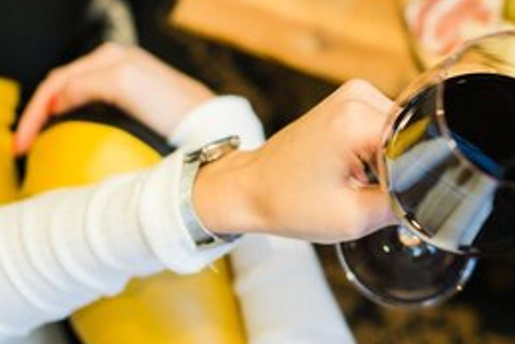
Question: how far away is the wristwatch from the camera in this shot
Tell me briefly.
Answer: Around 94.3 cm.

